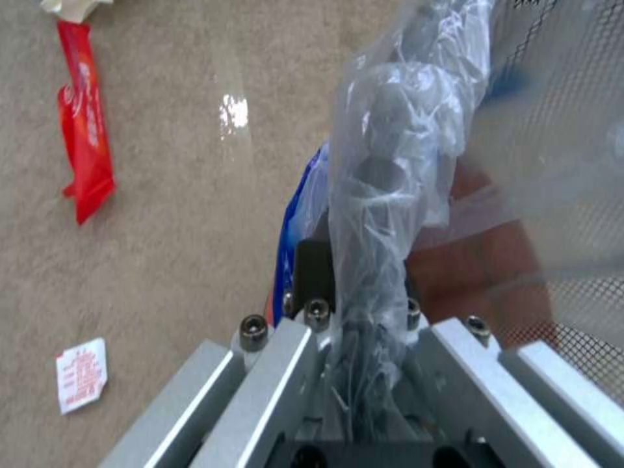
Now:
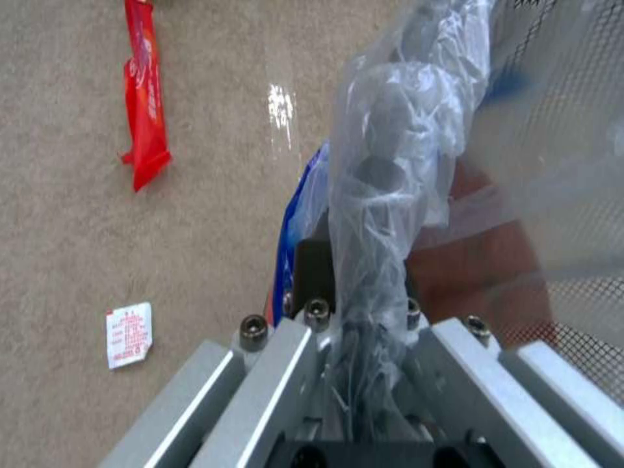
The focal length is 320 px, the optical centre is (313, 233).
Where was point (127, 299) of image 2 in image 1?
[78, 338]
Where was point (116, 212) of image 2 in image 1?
[61, 248]
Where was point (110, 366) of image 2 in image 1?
[63, 411]
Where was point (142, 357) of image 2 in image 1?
[97, 396]
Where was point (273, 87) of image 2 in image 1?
[223, 97]
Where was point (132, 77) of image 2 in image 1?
[68, 105]
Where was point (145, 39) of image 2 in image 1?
[82, 63]
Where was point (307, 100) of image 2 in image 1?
[259, 106]
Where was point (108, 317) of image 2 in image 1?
[58, 360]
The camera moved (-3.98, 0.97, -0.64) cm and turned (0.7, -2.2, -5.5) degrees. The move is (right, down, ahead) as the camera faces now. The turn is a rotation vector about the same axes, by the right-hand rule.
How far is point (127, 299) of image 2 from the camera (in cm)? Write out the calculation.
Match in image 1: (78, 338)
Lens distortion: small, but non-square pixels can throw off triangulation
Depth ~ 36.7 cm
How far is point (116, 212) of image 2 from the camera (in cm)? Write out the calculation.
Match in image 1: (61, 248)
Lens distortion: small
Without the rotation = (61, 248) rotated by (-0.7, 2.2, 5.5) degrees = (80, 228)
Parallax in x = 80 - 116 = -36 px
Pixels from centre = 80 - 313 = -233 px
Depth = (focal length * move right - pixels from centre * move ahead) / parallax = (320 * (-3.98) - (-233) * (-0.64)) / (-36) = (-1273.6 - 149.12) / (-36) = -1422.72 / (-36) = 39.5 cm
